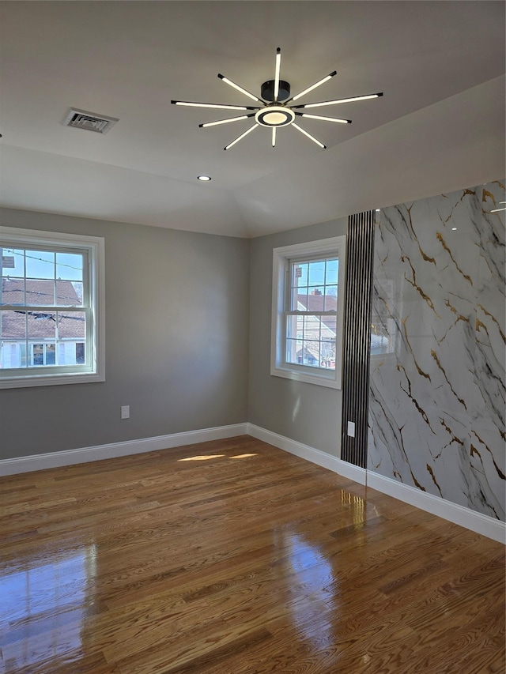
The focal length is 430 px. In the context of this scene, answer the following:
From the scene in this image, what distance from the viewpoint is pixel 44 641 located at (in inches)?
73.9

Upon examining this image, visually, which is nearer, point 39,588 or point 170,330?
point 39,588

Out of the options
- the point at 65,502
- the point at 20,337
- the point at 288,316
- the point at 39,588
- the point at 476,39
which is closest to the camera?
the point at 476,39

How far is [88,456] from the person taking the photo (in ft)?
13.4

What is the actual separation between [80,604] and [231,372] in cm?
308

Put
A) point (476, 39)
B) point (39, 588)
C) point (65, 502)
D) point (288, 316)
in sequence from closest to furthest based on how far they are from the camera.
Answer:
point (476, 39), point (39, 588), point (65, 502), point (288, 316)

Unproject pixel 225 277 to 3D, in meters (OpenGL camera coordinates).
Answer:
(-0.31, 0.67, -4.89)

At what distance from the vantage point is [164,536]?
2.78 metres

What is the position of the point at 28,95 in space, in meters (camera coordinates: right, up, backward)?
(-1.19, 1.28, -2.29)

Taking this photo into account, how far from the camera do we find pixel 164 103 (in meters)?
2.37

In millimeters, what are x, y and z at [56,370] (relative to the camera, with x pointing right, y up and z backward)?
(-1824, -316, -4012)

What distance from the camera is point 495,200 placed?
8.98ft

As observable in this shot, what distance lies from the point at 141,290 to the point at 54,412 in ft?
4.58

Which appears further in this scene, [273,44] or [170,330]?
[170,330]

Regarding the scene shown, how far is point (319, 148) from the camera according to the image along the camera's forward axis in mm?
3023

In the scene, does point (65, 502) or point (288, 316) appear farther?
point (288, 316)

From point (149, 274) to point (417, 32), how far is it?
3.18 meters

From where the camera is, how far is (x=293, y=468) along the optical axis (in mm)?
4023

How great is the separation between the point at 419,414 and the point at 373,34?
2457 mm

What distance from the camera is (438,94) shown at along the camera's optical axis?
2.23 meters

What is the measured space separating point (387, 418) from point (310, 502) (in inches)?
35.8

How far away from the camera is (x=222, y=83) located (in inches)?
85.4

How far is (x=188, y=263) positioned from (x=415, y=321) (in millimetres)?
2441
